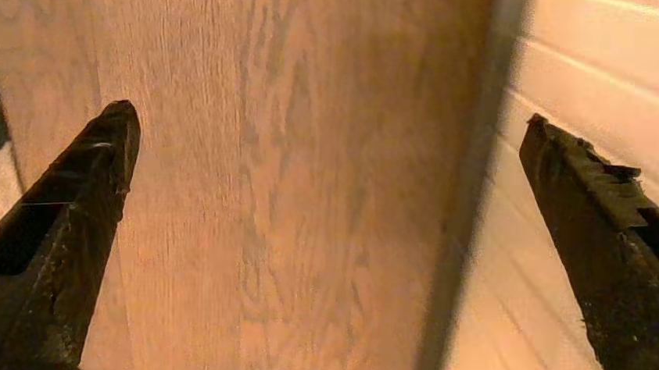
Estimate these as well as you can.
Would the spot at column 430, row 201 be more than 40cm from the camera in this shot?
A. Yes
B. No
A.
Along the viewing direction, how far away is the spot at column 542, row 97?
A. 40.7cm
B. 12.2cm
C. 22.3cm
A.
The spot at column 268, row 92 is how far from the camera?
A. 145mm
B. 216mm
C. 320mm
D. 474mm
D.
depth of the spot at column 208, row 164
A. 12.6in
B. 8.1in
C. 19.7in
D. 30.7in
C.
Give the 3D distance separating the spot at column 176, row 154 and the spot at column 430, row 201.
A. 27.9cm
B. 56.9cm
A.
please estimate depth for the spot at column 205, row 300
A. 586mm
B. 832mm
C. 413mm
A.
